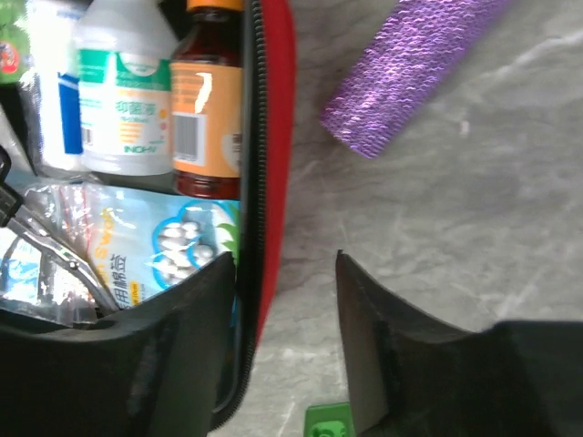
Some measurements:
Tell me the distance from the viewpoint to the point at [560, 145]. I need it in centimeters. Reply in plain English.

The estimated depth of the point at [560, 145] from the camera is 19.2 cm.

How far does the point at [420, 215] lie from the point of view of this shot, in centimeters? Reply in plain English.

The depth of the point at [420, 215] is 21.2 cm.

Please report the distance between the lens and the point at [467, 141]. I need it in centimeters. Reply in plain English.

The point at [467, 141] has a depth from the camera of 19.6 cm.

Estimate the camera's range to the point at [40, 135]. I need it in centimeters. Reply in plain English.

Measured from the camera, the point at [40, 135] is 18.1 cm away.

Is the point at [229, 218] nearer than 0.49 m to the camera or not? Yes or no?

Yes

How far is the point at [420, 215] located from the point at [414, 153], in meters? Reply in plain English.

The point at [420, 215] and the point at [414, 153] sit about 0.037 m from each other.

